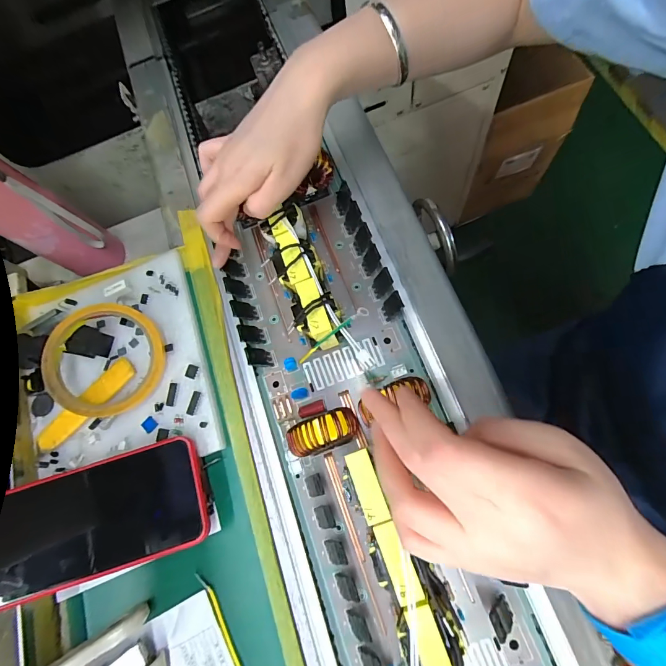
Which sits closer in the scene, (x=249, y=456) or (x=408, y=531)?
(x=408, y=531)

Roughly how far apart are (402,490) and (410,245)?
222mm

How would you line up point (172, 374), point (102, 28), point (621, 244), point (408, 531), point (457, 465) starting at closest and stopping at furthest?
point (457, 465) < point (408, 531) < point (172, 374) < point (102, 28) < point (621, 244)

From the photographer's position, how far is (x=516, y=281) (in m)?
1.296

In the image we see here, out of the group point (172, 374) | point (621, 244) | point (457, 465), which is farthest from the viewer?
point (621, 244)

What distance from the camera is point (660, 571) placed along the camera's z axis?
0.523 feet

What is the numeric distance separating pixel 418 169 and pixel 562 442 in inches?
28.88

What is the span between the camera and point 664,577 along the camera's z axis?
159 millimetres

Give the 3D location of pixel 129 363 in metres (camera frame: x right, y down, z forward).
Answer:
(-0.177, 0.026, 0.327)

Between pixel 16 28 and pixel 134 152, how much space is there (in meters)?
0.341

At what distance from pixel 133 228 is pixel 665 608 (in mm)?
613

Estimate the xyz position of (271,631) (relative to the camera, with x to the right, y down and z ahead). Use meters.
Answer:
(-0.043, 0.208, 0.264)

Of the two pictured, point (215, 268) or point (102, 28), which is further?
point (102, 28)

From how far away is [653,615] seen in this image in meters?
0.157

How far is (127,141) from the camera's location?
0.528 meters

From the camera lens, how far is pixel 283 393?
32.1cm

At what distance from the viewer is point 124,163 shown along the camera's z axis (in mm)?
551

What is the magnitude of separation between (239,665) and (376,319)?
0.270 m

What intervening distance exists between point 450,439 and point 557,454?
0.054 m

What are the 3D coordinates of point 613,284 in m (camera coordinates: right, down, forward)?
(0.874, -0.151, 1.177)

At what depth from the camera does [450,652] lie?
0.214m

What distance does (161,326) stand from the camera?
33.3cm

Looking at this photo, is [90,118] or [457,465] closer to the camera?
[457,465]
